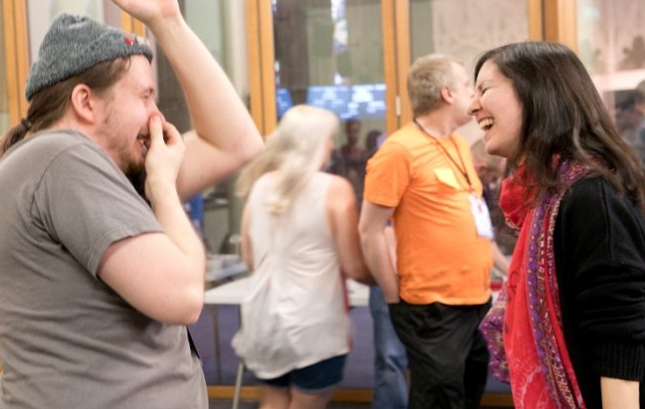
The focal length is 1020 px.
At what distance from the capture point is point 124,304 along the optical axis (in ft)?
4.48

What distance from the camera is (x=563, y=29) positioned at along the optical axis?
5.23 metres

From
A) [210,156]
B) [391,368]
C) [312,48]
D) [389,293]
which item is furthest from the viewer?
[312,48]

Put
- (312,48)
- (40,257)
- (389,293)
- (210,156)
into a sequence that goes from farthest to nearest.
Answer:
(312,48), (389,293), (210,156), (40,257)

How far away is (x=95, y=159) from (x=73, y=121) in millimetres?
104

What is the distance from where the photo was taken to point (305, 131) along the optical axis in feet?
11.0

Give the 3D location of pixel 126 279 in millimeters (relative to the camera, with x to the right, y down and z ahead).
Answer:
(-251, 96, 1296)

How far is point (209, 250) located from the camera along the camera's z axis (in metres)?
5.98

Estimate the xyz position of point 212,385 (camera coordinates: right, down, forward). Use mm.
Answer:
(-632, 1042, 5803)

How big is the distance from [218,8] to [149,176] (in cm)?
448

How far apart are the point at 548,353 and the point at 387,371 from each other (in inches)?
122

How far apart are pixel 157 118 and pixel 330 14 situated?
4231mm

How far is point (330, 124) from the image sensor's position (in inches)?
135

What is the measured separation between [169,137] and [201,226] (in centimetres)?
455

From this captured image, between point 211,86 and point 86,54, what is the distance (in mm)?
241

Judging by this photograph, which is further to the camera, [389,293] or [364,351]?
[364,351]

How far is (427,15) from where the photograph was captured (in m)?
5.49

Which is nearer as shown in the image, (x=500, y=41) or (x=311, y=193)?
(x=311, y=193)

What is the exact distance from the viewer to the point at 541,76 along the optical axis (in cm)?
181

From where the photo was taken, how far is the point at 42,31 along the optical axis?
6088 mm

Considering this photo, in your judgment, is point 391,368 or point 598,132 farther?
point 391,368

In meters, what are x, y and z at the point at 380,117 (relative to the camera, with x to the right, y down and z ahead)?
(0.31, -0.47, 5.58)

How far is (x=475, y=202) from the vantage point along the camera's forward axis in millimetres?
3221
